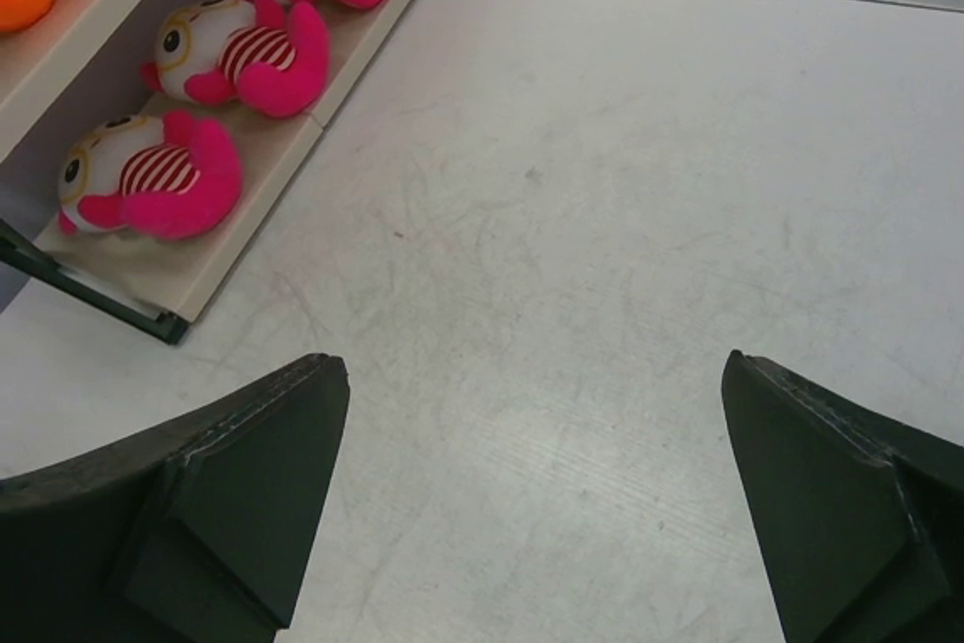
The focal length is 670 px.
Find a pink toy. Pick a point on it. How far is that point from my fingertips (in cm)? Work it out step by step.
Where the fingertips would meet: pixel (521, 359), depth ≈ 14.9 cm
Pink toy: pixel (162, 177), depth ≈ 57.2 cm
Forward = object depth − fingertip depth = 57.2 − 14.9 = 42.3 cm
Right of the fingertips ≈ -32.1 cm
Down from the fingertips ≈ -10.4 cm
Straight-line distance = √(forward² + right² + down²) = √(42.3² + (-32.1)² + (-10.4)²) = 54.1 cm
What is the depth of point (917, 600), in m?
0.074
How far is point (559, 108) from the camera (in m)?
0.611
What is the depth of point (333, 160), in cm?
65.9
